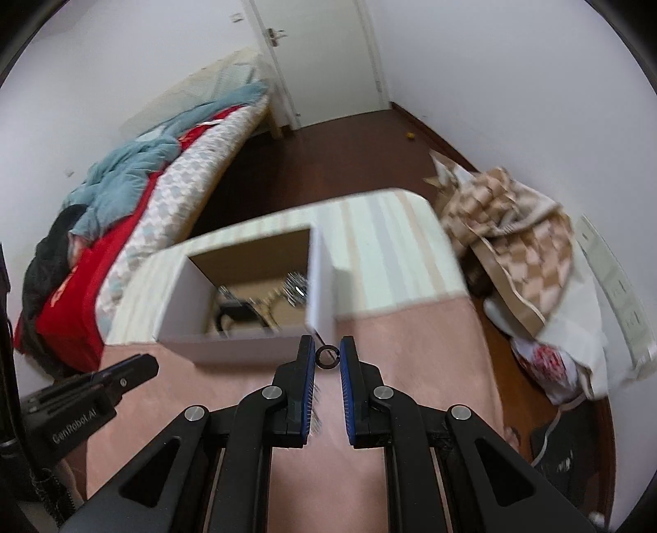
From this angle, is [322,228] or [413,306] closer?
[413,306]

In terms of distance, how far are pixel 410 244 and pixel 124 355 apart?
466mm

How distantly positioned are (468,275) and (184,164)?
999 millimetres

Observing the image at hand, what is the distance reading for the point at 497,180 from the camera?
518 mm

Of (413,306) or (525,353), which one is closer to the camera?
(413,306)

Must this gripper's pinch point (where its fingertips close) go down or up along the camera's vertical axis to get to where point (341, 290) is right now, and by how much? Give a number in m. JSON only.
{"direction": "up", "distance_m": 0.024}

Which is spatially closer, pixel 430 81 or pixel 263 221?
pixel 263 221

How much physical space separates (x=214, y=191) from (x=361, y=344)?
1725 millimetres

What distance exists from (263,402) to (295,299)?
217mm

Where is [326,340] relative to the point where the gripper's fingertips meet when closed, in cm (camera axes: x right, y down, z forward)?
(-0.1, 1.4, 7.5)

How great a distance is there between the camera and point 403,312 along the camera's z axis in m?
0.245

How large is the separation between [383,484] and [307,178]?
1429 millimetres

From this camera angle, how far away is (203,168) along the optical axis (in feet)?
2.440

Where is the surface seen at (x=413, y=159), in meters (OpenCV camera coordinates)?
(0.485, -0.664, 1.240)

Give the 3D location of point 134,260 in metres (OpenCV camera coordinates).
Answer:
(-0.442, -0.043, 0.461)

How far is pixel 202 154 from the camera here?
2.625 ft

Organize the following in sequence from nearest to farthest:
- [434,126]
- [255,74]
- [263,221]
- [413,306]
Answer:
[413,306] < [263,221] < [434,126] < [255,74]

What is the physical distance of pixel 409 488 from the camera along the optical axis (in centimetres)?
3.8

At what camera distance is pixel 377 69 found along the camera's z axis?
1.574m

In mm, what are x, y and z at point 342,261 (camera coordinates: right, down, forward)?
(20, -21, 307)

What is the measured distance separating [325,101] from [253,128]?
3.105 feet

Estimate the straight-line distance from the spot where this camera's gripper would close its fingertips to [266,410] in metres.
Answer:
0.066

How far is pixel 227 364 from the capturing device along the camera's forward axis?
0.257m

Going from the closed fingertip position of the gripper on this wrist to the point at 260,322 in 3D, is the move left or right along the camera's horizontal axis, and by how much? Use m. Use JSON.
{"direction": "left", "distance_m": 0.075}

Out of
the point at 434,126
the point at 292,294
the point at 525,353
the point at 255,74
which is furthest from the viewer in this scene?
the point at 255,74

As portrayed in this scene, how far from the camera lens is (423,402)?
7.36 inches

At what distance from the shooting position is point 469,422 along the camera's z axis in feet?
0.177
